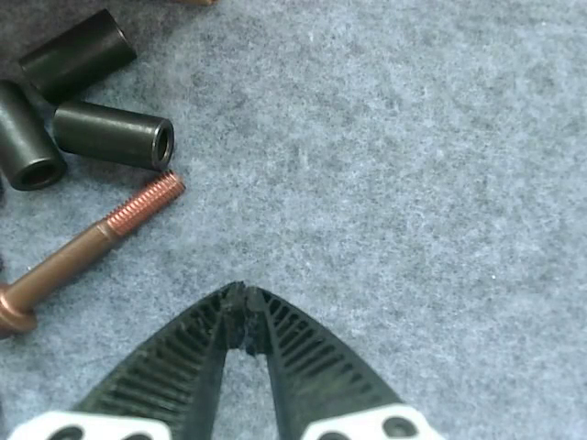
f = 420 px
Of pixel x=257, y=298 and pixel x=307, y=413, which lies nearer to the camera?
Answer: pixel x=307, y=413
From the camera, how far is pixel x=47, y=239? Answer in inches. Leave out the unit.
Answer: 5.5
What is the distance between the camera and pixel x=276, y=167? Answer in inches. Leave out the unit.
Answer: 5.7
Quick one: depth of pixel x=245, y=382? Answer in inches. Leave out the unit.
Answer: 5.2
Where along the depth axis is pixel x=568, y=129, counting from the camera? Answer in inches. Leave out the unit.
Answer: 5.7
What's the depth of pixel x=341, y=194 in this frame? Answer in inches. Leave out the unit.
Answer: 5.6
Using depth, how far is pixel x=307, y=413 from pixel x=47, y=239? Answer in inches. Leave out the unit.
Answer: 4.2
